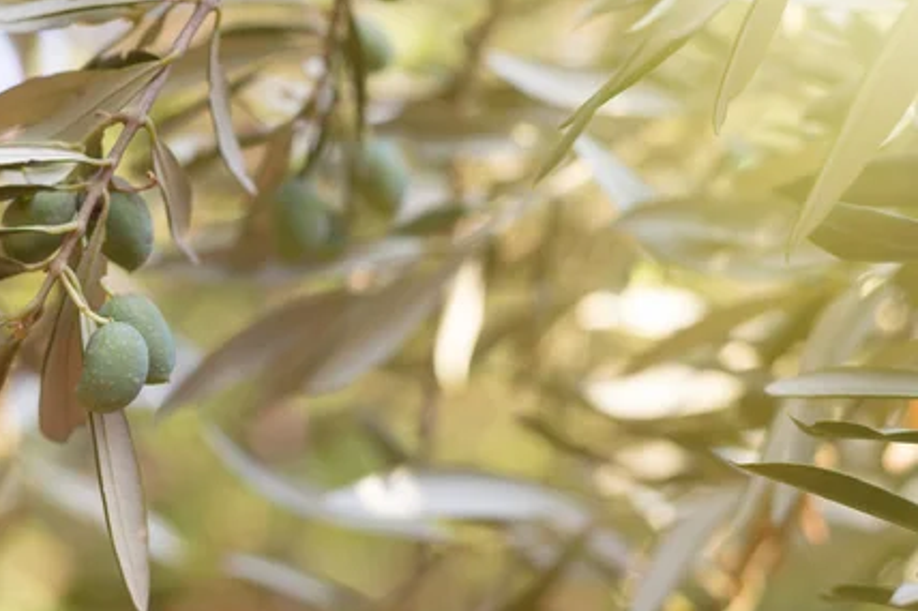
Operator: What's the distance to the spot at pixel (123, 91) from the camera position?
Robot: 423 millimeters.
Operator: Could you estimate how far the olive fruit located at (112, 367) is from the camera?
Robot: 378 millimeters.
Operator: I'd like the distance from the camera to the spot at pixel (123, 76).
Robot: 422 millimeters.
